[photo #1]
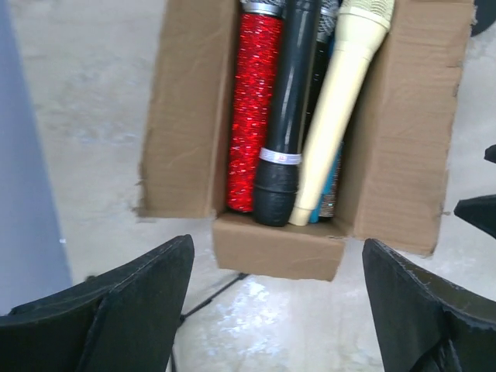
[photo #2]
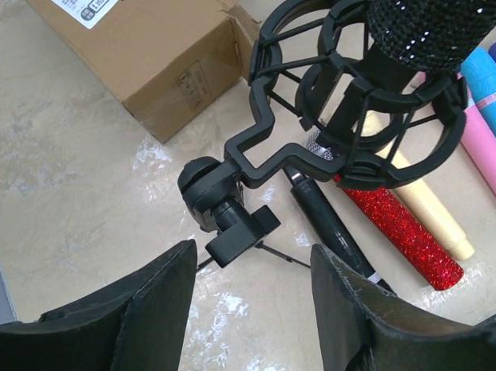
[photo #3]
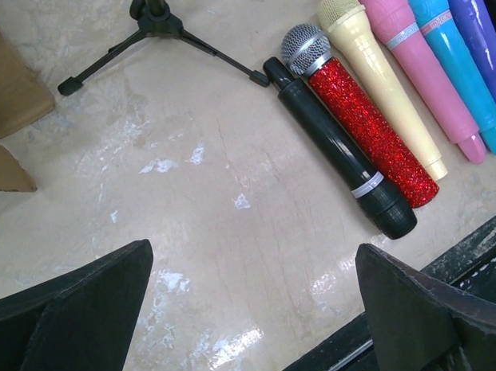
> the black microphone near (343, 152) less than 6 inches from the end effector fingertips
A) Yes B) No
B) No
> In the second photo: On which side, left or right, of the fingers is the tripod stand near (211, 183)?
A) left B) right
A) left
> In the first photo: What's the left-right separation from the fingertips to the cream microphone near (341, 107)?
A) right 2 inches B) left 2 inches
A) right 2 inches
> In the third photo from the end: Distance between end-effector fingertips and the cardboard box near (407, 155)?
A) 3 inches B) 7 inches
B) 7 inches
